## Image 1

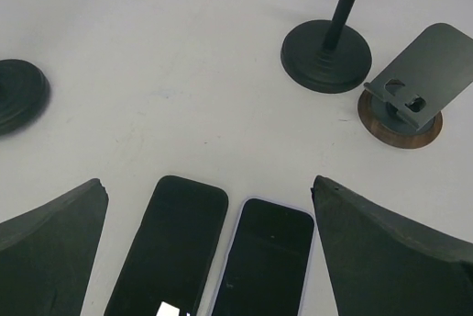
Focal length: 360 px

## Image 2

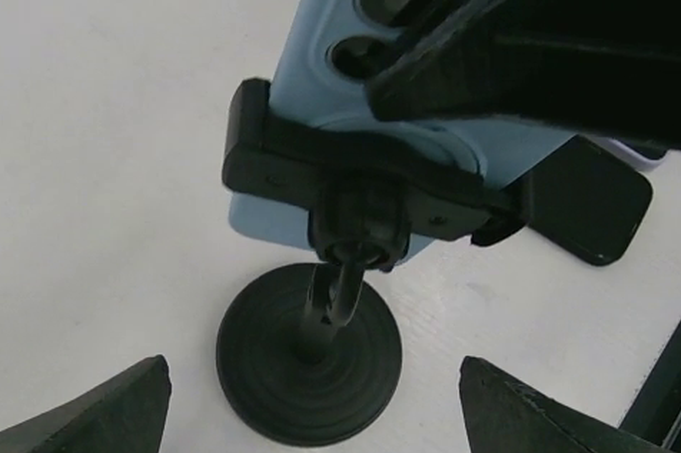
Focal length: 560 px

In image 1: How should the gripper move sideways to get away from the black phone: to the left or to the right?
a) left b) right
b) right
